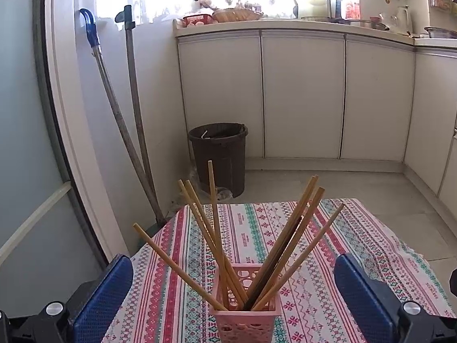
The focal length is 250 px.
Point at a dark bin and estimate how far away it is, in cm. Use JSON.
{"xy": [218, 142], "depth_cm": 97.1}
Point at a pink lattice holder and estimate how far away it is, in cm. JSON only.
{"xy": [240, 327], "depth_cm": 26.1}
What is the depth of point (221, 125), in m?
1.176
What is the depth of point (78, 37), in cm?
41.3
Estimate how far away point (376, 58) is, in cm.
94.5
